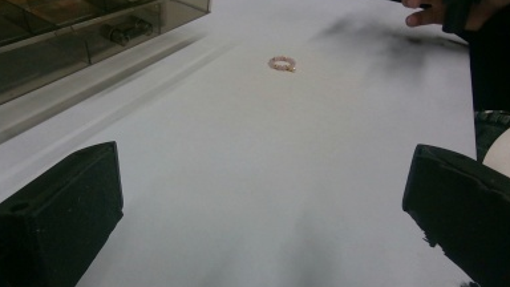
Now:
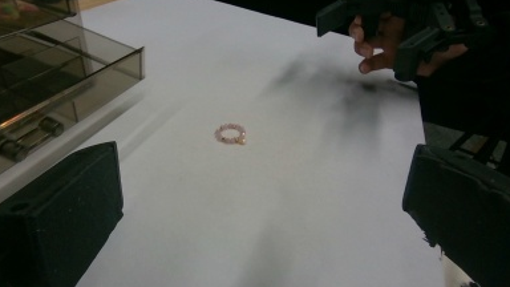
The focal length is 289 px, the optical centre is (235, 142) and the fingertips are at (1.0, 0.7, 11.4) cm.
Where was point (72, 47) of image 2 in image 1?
out of view
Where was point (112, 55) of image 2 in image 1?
out of view
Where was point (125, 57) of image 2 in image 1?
out of view
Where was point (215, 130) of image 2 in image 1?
[268, 60]
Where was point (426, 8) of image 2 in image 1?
out of view
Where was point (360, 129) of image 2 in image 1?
[405, 70]
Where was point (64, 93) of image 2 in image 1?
[139, 7]
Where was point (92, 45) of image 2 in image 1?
out of view
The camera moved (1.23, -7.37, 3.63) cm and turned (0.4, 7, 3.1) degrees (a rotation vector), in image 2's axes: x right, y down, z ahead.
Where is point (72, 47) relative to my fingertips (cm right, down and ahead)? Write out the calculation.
In image 1: out of view, so can't triangulate
Depth by eye: about 25.5 cm
Right of the camera: about -14.5 cm
Down from the camera: about -8.5 cm
From the fingertips = (right, down, depth) - fingertips = (-14.5, -8.5, 25.5) - (1.0, 0.7, 11.4) = (-15.5, -9.2, 14.1) cm
If I closed now, would that point be between the fingertips? no
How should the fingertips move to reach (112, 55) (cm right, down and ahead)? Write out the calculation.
In image 1: out of view, so can't triangulate
Depth by eye: about 25.0 cm
Right of the camera = (x - centre x) * depth / focal length = (112 - 235) * 25.0 / 289 = -10.6 cm
Down from the camera = (y - centre y) * depth / focal length = (55 - 142) * 25.0 / 289 = -7.5 cm
From the fingertips = (right, down, depth) - fingertips = (-10.6, -7.5, 25.0) - (1.0, 0.7, 11.4) = (-11.6, -8.2, 13.6) cm
If I closed now, would that point be between the fingertips? no
